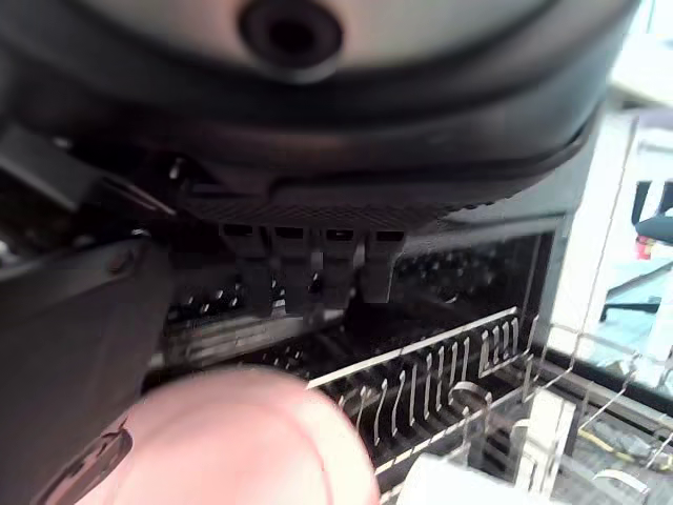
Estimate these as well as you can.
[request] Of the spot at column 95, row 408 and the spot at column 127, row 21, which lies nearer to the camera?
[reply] The nearer one is the spot at column 127, row 21.
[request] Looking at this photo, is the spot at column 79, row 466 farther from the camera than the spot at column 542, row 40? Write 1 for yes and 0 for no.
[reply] 1
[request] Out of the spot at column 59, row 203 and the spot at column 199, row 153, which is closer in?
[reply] The nearer one is the spot at column 199, row 153.
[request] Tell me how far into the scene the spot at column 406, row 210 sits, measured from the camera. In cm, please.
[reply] About 7.6 centimeters.
